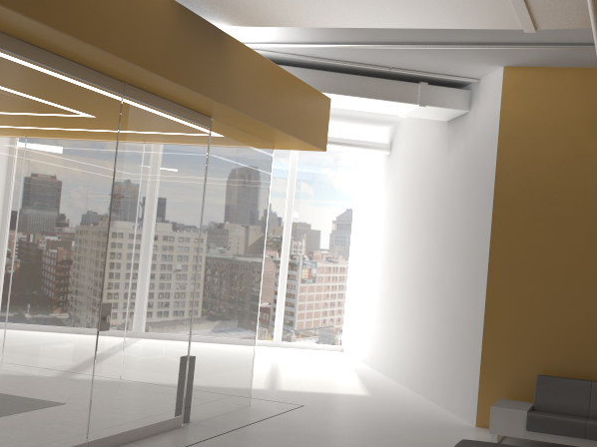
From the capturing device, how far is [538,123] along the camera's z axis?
10.8 meters

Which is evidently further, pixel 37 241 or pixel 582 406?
pixel 582 406

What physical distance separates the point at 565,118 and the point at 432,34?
212cm

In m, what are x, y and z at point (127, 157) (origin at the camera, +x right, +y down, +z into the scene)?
(-1.54, -0.60, 8.08)

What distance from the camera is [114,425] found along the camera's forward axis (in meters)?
8.21

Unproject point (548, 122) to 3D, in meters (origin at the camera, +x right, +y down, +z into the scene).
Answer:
(3.08, -1.25, 10.76)

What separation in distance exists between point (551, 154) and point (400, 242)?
4.68 m

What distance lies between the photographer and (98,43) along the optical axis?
669 cm

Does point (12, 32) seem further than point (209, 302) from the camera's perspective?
No

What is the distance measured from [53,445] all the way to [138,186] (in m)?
2.41

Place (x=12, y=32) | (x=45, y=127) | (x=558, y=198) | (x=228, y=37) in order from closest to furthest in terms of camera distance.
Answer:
(x=12, y=32) < (x=45, y=127) < (x=228, y=37) < (x=558, y=198)

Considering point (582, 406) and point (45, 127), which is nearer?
point (45, 127)

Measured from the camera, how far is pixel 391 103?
12101mm

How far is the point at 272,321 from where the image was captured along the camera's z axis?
18.6 m

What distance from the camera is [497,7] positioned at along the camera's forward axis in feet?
23.1

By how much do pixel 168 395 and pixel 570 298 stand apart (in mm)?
4882

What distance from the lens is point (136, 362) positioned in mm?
8482

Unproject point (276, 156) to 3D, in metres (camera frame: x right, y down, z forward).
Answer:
(-0.47, -1.42, 18.69)

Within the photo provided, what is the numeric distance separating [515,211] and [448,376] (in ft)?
8.50

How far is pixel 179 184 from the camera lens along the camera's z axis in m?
9.00

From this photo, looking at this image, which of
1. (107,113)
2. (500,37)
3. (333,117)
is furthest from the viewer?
(333,117)

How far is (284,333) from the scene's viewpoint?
1862 cm

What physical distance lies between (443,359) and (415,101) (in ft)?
11.8
